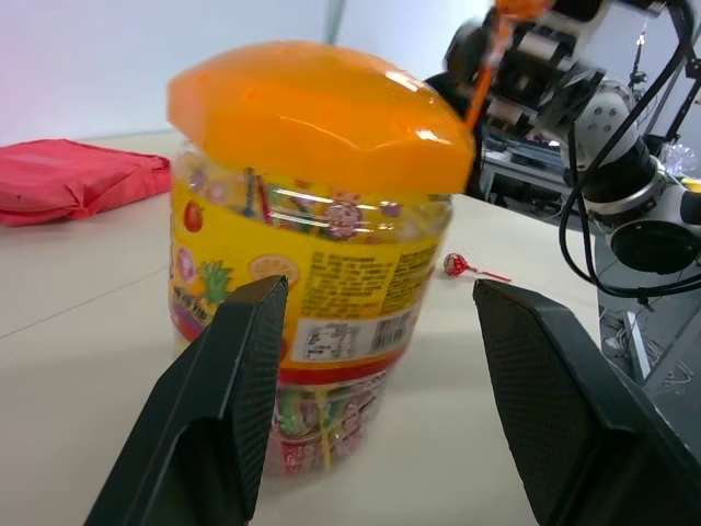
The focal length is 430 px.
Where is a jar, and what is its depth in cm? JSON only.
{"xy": [318, 231], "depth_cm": 15.4}
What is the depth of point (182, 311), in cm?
19.1
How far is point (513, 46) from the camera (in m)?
0.24
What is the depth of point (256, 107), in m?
0.15
